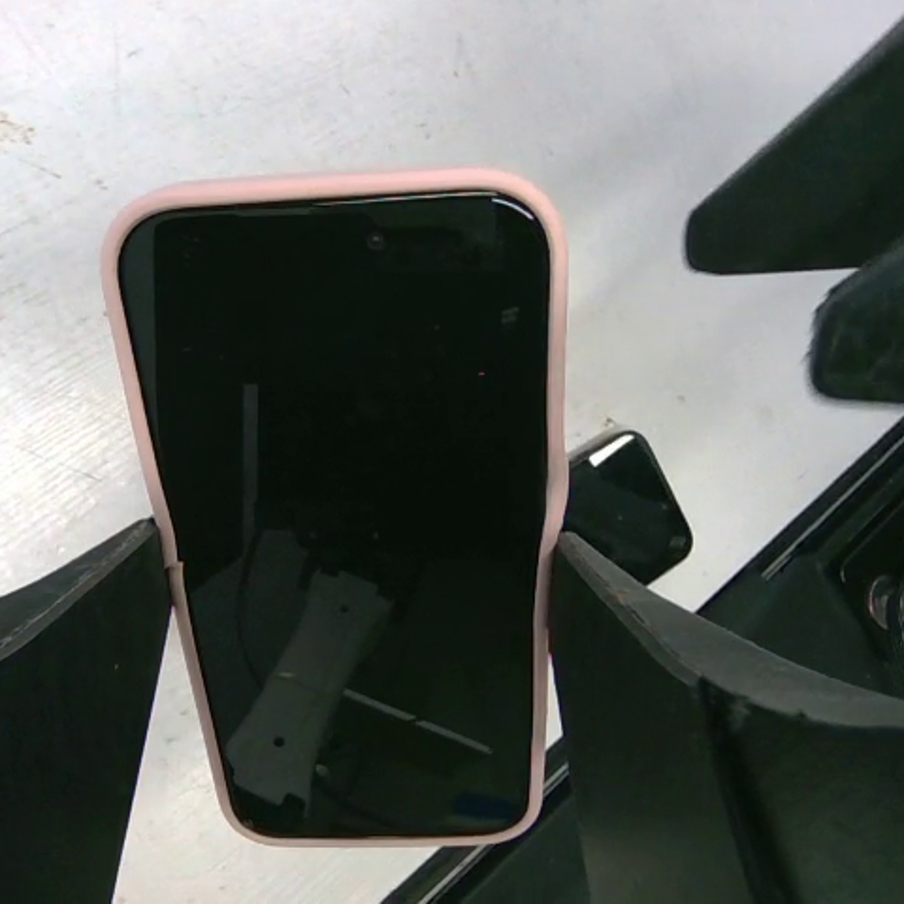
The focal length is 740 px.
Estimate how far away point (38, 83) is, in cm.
29.2
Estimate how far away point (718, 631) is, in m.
0.092
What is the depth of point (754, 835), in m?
0.063
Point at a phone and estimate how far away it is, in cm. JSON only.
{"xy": [339, 343], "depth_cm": 12.3}
